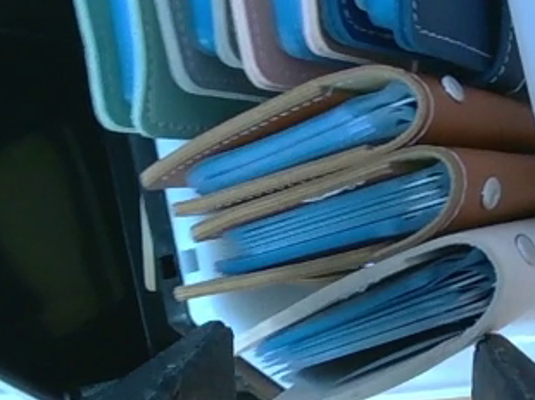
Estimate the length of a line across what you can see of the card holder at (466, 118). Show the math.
True size ≈ 8.1 cm
Edges: (156, 162), (509, 98)
Apparent size = √((509 - 156)² + (162 - 98)²) = 359 px
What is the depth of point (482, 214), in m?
0.148
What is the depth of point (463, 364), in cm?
20.9
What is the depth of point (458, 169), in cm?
13.9
